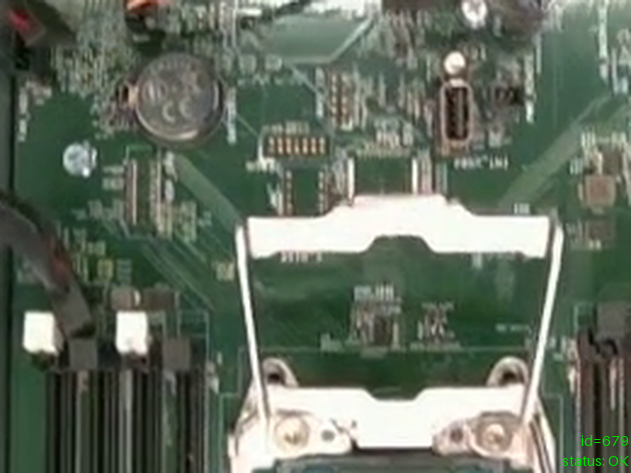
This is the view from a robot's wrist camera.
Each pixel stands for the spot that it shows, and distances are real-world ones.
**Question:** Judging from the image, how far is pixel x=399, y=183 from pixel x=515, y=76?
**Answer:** Just about 3.8 centimetres.

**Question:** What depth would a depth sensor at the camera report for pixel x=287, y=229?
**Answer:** 20.7 centimetres, roughly.

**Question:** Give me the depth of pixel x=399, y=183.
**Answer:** 22.7 centimetres or so.

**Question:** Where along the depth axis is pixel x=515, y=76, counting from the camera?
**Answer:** Estimated at 22.6 centimetres.

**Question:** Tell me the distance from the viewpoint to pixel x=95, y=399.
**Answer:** About 22.5 centimetres from the camera.

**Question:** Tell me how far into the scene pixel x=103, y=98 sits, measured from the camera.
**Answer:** I'd estimate 23.2 centimetres.

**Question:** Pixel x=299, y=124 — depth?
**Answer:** 22.9 centimetres from the camera.

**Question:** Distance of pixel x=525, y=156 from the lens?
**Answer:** That's 22.6 centimetres.

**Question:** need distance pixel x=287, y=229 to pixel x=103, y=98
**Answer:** 6.0 centimetres

